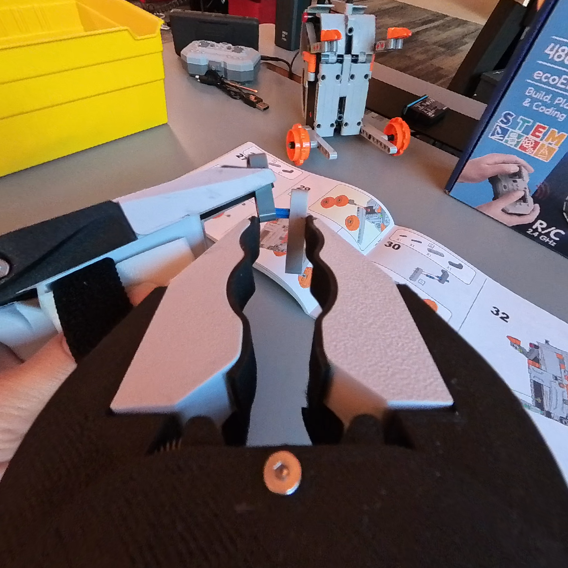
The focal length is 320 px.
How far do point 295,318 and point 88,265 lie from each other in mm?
139

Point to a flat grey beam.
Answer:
(297, 233)

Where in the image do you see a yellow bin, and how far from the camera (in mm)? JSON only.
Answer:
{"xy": [27, 78], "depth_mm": 242}

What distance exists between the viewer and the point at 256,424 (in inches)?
7.34

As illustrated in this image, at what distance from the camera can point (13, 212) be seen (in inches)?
10.34

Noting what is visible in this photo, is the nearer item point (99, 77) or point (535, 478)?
point (535, 478)

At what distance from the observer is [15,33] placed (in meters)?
0.350

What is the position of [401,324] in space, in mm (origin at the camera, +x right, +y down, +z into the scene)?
(29, 9, 82)

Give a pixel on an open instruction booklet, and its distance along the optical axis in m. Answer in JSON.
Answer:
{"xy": [528, 342], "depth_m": 0.225}

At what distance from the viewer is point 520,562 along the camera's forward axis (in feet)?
0.150

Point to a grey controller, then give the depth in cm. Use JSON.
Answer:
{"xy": [219, 60], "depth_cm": 40.5}

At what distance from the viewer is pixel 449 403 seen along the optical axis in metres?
0.067

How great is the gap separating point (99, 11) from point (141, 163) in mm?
209

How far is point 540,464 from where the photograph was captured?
0.191 ft

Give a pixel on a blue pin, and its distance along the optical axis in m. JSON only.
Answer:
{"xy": [279, 213], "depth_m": 0.144}

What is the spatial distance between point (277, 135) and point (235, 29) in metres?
0.225

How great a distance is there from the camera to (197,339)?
8.0cm

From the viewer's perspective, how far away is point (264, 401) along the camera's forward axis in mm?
193

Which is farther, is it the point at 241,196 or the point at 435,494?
the point at 241,196

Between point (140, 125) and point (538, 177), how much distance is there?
0.382 metres

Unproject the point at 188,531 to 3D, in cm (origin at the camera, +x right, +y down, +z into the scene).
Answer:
(-1.3, 3.3, 4.9)

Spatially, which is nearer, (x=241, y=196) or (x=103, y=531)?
(x=103, y=531)
